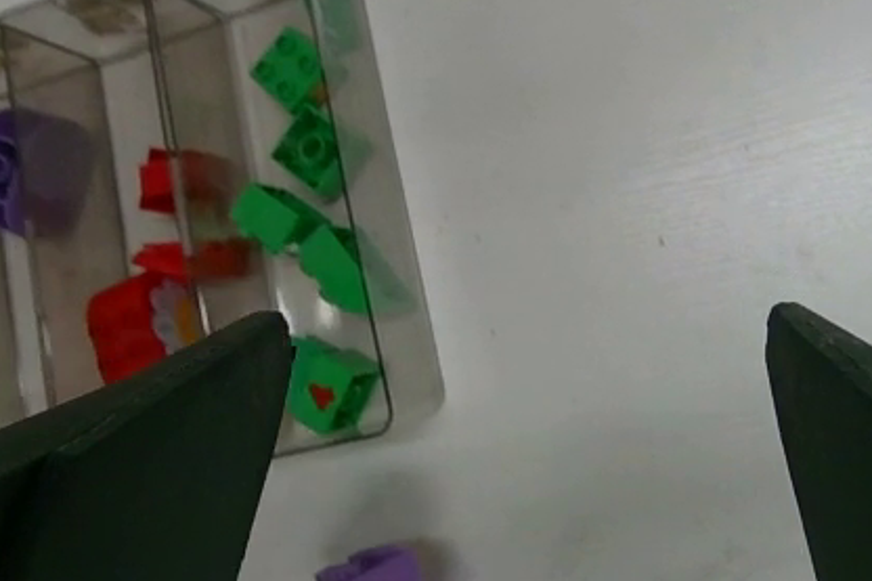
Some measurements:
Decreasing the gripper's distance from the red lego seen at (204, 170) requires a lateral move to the left.
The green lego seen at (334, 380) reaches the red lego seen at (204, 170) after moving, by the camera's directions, 65 mm left, 93 mm up and 19 mm forward.
